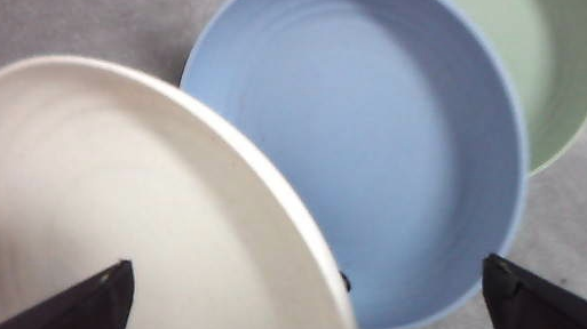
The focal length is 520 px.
<question>How far apart sideways are the gripper tips and the plate at pixel (344, 66), and in what direction?</question>
<answer>right by 1.9 cm</answer>
<question>wrist camera vertical offset from the gripper axis to the plate at pixel (344, 66)
A. up by 2.5 cm B. down by 2.5 cm</question>
<answer>A.</answer>
<question>Compute the distance along the gripper's forward axis from the finger tips to the plate at pixel (344, 66).
A. 17.2 cm B. 34.3 cm</question>
<answer>A.</answer>
